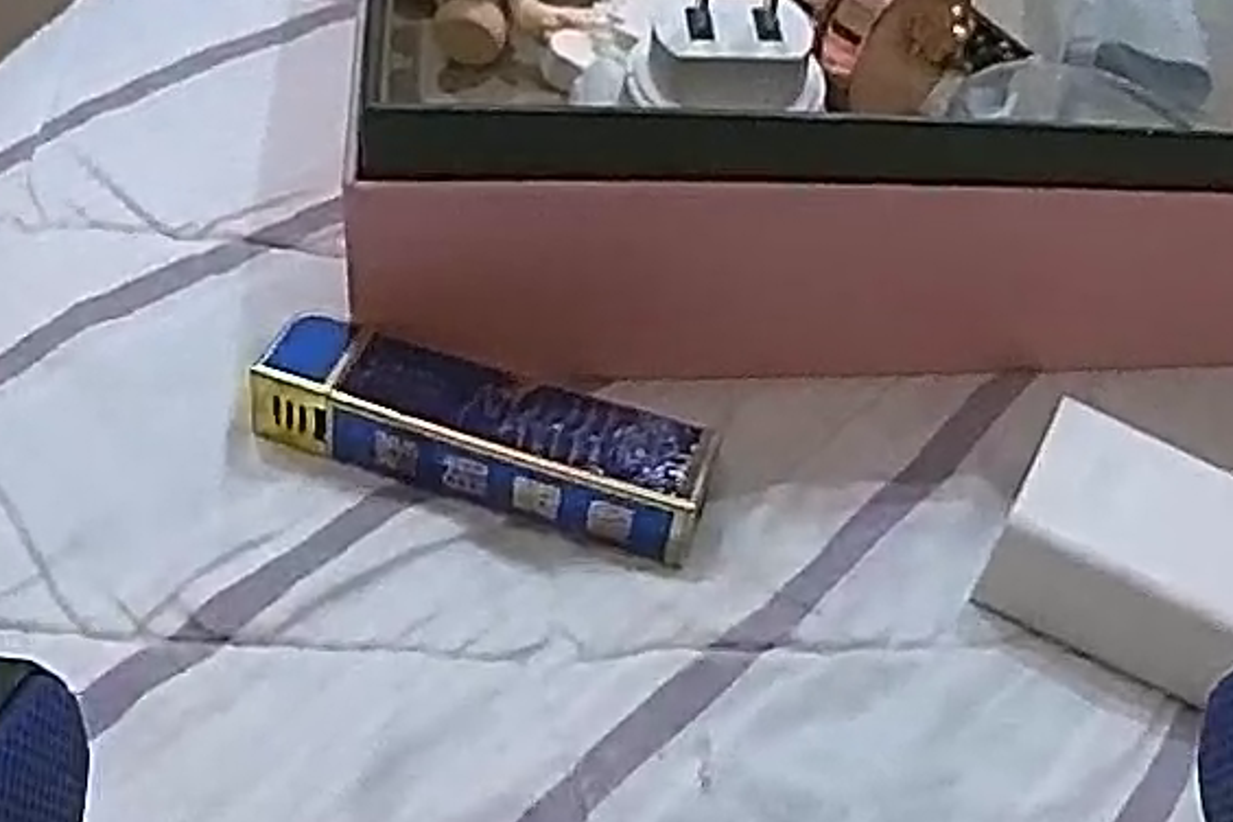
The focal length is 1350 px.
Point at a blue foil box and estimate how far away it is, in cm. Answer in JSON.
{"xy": [582, 464], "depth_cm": 21.8}
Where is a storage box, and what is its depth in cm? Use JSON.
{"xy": [547, 237], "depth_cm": 22.9}
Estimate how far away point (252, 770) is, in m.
0.18
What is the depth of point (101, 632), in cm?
19.3
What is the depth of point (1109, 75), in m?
0.33
